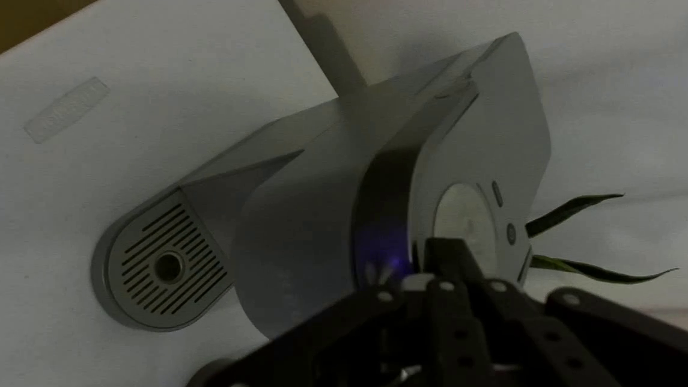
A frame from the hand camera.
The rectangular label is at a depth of 14.0 inches.
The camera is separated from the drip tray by 14.7 inches.
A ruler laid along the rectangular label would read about 2.9 inches.
